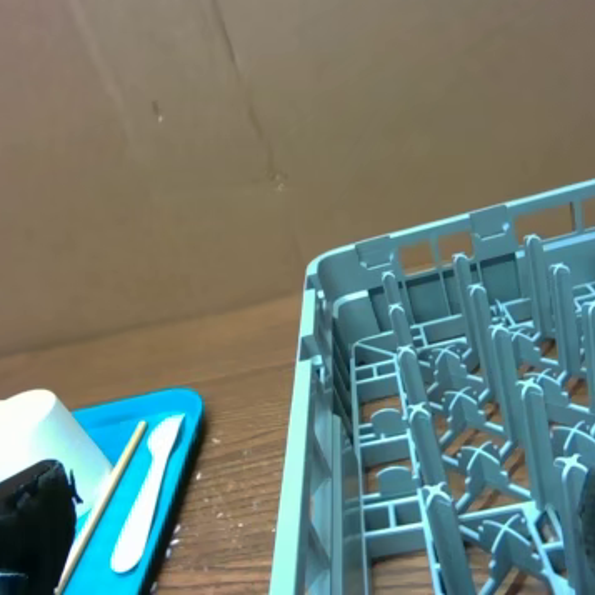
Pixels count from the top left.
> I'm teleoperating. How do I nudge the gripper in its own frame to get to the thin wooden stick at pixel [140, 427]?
0.163 meters to the left, then 0.229 meters down, then 0.304 meters forward
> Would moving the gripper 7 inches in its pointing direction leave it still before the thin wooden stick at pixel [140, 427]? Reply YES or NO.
YES
